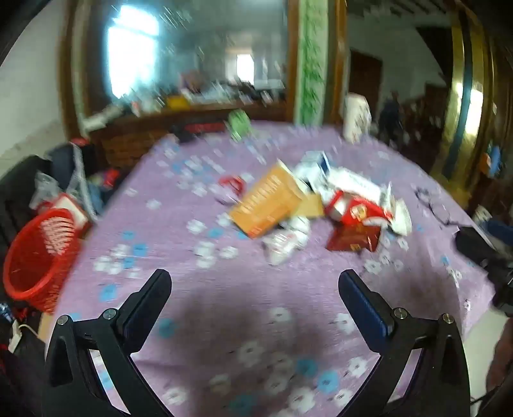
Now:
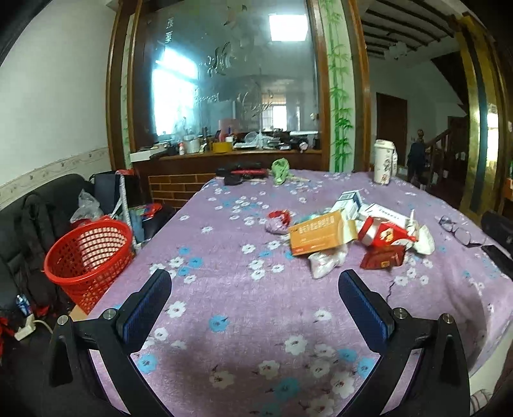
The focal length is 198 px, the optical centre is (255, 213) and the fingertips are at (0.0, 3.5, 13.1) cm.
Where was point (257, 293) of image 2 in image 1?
[205, 288]
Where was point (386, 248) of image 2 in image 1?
[358, 228]
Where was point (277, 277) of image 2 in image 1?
[228, 265]
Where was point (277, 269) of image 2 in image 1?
[228, 254]
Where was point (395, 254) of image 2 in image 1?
[367, 238]
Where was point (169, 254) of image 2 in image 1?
[114, 242]
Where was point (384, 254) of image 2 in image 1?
[355, 236]
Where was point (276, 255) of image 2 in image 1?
[227, 234]
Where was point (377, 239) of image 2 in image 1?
[347, 216]
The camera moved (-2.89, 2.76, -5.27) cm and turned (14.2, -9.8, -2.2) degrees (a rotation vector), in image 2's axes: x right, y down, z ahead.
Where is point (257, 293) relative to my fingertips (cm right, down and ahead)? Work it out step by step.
Same point in image 1: (205, 288)
Lens distortion: small
Corrected for the turn = (205, 288) rotated by (-14.2, 9.8, 2.2) degrees = (232, 346)
Disparity in y = 346 − 293 = 53 px
Pixels from centre = 346 − 213 = 133 px
Depth = (focal length × move down − pixels from centre × move ahead) ÷ disparity = (198 × 2.76 − 133 × (-5.27)) ÷ 53 = (546.48 − (-700.91)) ÷ 53 = 1247.39 ÷ 53 = 23.5 cm
Right of the camera ≈ 0.3 cm
Down from the camera ≈ 10.2 cm
From the fingertips = (right, down, depth) − fingertips = (0.3, 10.2, 23.5) − (0.0, 3.5, 13.1) = (0.3, 6.7, 10.4) cm
Between the fingers? no
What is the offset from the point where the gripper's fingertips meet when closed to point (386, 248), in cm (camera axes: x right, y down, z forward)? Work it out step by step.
Same point in image 1: (358, 228)
Lens distortion: too large to triangulate
Depth ≈ 25.1 cm
Right of the camera ≈ 20.1 cm
Down from the camera ≈ 5.3 cm
From the fingertips = (right, down, depth) − fingertips = (20.1, 5.3, 25.1) − (0.0, 3.5, 13.1) = (20.1, 1.8, 12.0) cm
Between the fingers? no
